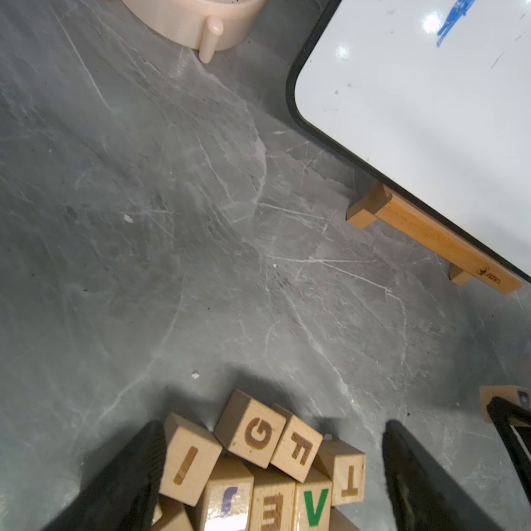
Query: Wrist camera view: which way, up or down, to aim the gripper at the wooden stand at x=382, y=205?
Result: Up
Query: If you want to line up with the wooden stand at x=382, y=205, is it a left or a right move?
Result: Right
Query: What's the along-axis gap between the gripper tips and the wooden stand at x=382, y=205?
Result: Approximately 159 mm
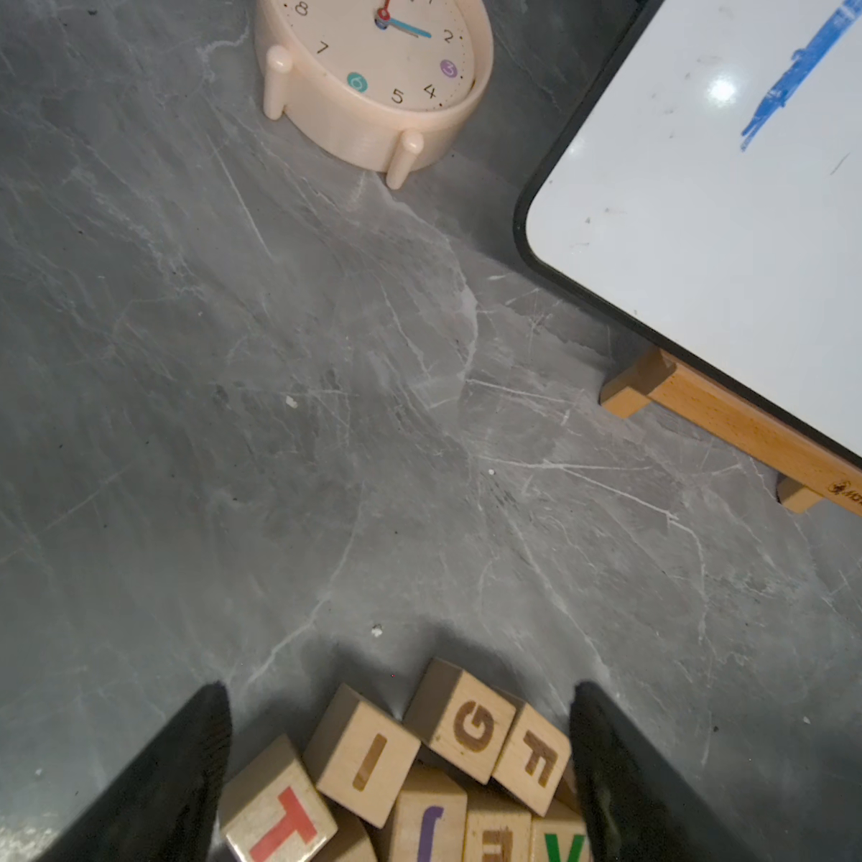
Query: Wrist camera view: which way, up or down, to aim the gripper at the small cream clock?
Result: Up
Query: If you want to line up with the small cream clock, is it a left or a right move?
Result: Left
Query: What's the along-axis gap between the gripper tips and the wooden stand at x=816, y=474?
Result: Approximately 166 mm
